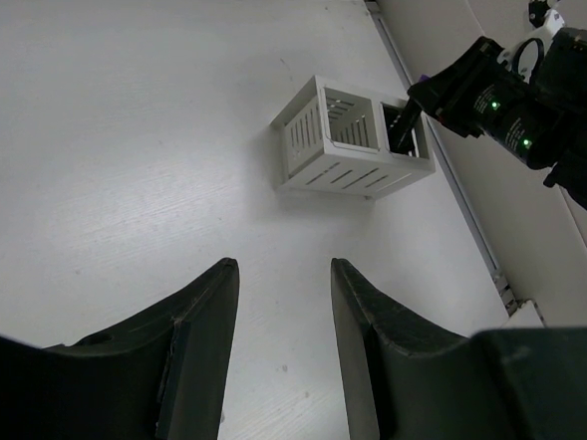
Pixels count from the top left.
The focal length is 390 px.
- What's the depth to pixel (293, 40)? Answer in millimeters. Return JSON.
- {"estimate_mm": 650}
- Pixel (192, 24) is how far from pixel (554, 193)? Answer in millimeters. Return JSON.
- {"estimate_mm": 663}
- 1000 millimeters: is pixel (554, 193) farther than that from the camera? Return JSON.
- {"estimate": false}
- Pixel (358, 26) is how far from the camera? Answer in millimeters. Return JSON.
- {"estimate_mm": 743}
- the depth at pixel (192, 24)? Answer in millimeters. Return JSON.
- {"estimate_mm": 562}
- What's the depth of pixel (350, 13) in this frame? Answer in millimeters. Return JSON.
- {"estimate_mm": 741}
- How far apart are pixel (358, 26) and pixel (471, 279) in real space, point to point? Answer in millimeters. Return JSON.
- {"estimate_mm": 523}
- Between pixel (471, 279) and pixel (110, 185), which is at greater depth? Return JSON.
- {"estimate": "pixel (471, 279)"}
